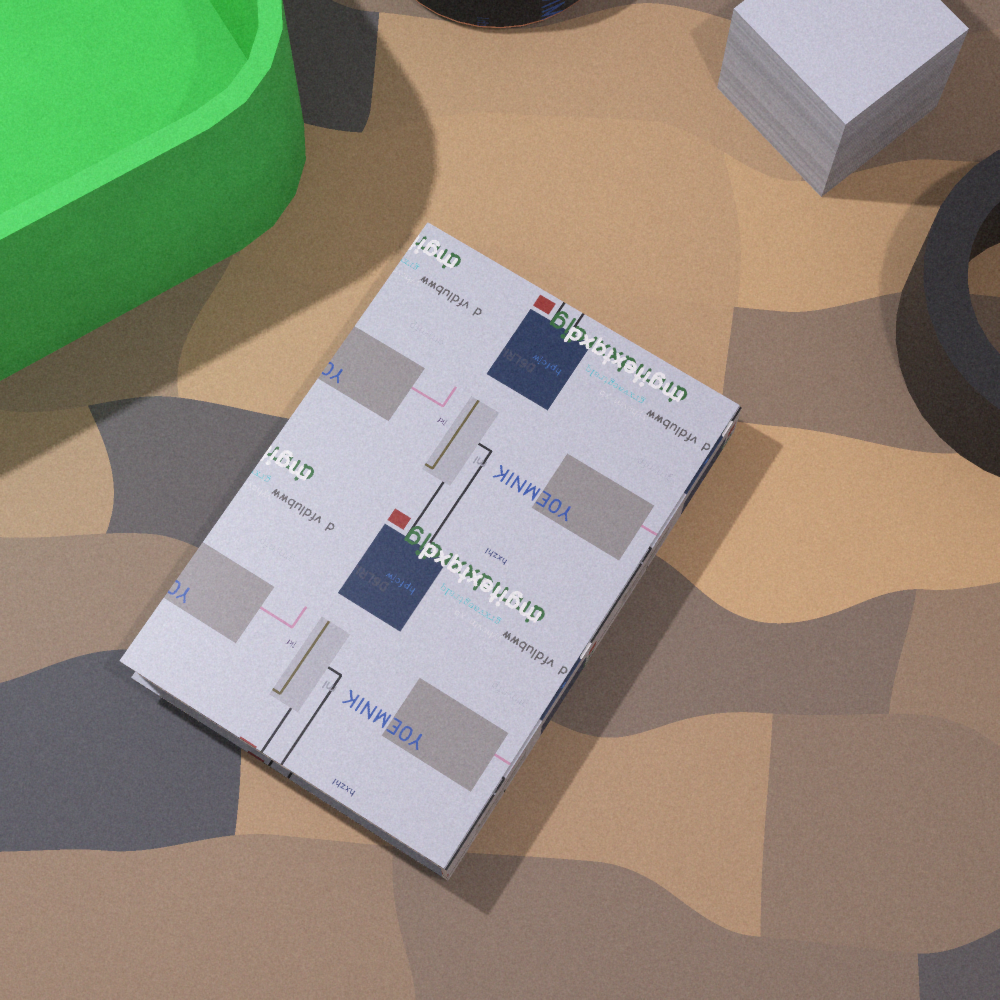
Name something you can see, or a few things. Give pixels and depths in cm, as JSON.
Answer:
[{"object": "cube", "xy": [837, 76], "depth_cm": 68.8}]

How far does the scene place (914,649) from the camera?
68.8cm

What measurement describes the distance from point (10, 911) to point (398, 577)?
154mm

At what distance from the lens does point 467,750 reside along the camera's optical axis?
0.65 m

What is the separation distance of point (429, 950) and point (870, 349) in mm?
240

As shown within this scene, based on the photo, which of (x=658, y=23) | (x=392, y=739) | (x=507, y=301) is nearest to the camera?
(x=392, y=739)

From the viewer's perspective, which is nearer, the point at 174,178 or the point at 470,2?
the point at 174,178

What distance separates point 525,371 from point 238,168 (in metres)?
0.11

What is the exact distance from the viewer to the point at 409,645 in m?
0.66

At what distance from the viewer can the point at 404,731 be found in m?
0.66

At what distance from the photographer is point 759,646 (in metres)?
0.69

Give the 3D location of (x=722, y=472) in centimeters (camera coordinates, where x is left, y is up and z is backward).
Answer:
(-7.1, 0.9, -70.5)

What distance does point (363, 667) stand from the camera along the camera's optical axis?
0.66m

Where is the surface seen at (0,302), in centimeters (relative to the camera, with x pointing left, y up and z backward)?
(15.2, 6.0, -66.6)

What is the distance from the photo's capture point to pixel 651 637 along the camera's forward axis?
2.258 ft

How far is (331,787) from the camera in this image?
65.0 centimetres

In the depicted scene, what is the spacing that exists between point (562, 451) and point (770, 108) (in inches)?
5.47

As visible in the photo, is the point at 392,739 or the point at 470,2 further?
the point at 470,2
